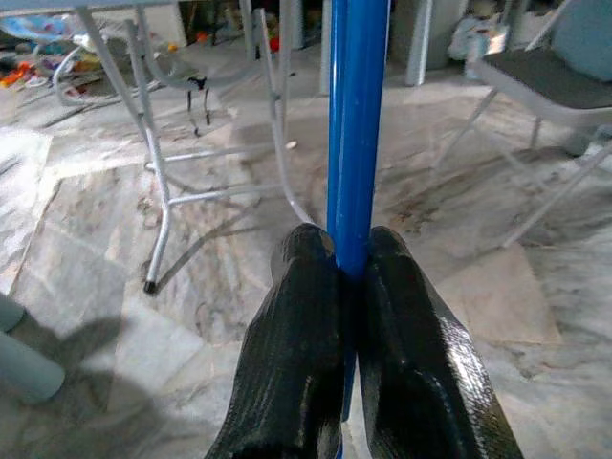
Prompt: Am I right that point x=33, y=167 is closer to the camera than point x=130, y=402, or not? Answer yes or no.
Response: No

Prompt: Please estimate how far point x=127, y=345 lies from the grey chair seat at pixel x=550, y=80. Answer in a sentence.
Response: My estimate is 46.5 inches.

